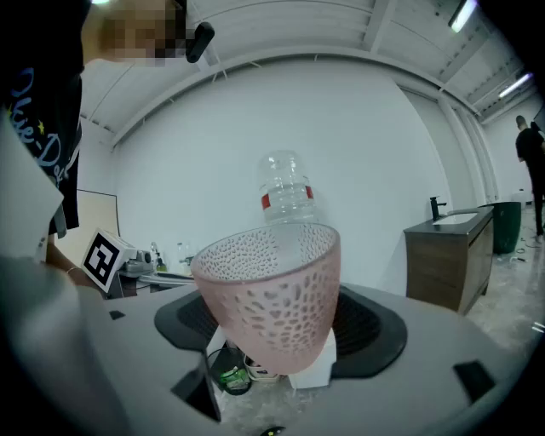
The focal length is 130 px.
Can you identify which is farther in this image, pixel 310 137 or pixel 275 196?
pixel 310 137

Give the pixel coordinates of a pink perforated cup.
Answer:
(273,298)

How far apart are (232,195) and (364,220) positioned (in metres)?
0.84

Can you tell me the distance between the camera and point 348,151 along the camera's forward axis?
28.78 inches

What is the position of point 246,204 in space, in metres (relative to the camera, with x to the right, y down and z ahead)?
(-0.163, -0.074, 0.774)

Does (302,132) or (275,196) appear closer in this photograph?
(275,196)

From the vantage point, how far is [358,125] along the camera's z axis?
28.80 inches

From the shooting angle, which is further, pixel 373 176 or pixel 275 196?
pixel 373 176

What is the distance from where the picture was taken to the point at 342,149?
2.414 feet

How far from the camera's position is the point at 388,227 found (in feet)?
2.22

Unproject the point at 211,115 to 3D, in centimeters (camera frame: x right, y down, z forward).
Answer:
(-52.4, -86.5, 86.5)

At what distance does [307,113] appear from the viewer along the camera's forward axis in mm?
778

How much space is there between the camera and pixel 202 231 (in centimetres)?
79.9

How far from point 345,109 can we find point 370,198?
727mm

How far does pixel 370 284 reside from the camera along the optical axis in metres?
0.66

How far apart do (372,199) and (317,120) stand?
66.5cm

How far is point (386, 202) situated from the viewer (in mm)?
688

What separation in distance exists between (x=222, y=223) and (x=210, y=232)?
4.25 inches
